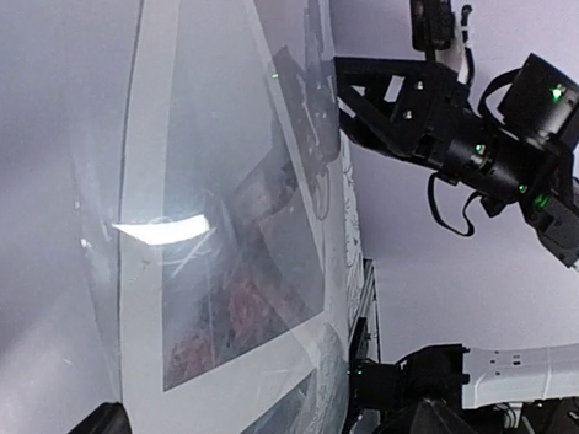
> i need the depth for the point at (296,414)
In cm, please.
Approx. 32.6 centimeters.
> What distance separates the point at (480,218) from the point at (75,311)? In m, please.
Approx. 0.562 meters.
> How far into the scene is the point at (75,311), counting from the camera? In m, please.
Approx. 0.122 meters.
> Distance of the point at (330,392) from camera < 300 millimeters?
No.
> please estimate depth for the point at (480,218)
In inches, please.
Approx. 22.2 inches.
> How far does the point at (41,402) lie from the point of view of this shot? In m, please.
Approx. 0.105 meters.
